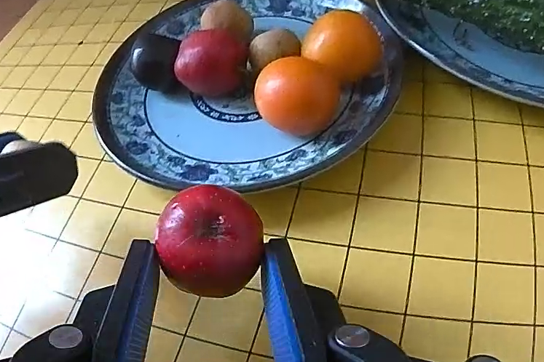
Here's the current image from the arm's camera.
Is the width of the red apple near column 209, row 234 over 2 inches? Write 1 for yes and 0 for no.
0
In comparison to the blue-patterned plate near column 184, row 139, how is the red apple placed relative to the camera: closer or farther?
closer
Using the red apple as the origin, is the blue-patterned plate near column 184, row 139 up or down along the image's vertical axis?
up
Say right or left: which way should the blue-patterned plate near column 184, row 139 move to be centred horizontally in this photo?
right
